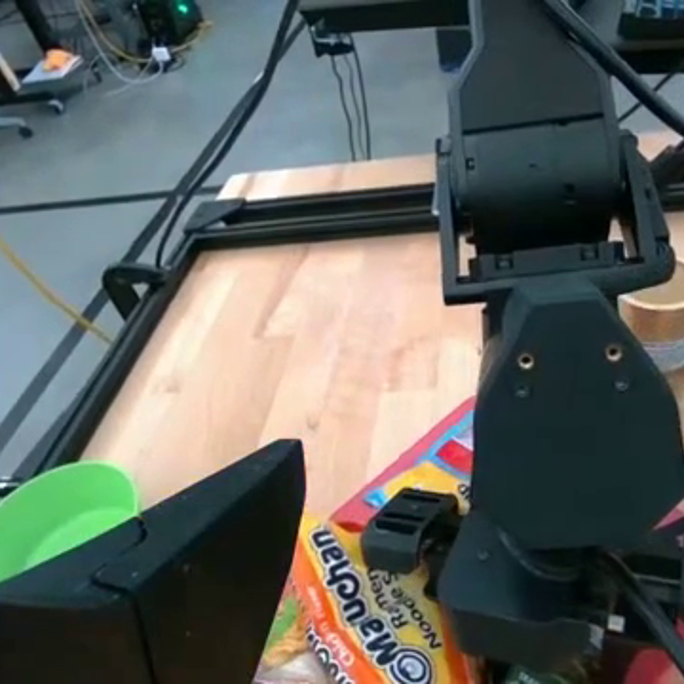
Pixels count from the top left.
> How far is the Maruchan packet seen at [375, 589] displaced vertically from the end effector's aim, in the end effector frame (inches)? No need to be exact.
6 inches down
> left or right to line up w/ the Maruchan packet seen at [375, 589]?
Left
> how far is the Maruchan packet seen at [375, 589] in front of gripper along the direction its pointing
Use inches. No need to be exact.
6 inches
